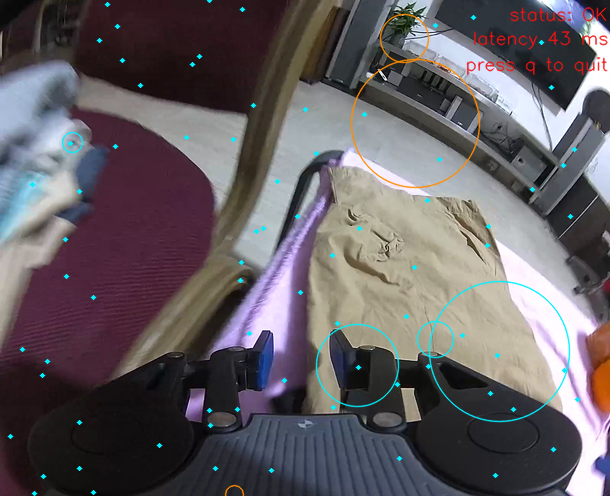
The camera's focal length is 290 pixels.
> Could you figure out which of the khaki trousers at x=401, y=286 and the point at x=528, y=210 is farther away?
point at x=528, y=210
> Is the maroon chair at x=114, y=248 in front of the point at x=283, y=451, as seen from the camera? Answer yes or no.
No
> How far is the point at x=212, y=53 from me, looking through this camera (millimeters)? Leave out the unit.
204
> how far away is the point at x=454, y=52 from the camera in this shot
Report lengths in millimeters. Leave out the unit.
1394
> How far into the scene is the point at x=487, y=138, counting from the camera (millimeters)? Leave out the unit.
1697
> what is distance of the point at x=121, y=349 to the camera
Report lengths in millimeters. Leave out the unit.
153
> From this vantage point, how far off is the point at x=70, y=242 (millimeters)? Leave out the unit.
143
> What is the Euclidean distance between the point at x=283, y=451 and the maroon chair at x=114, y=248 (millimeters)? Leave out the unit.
176
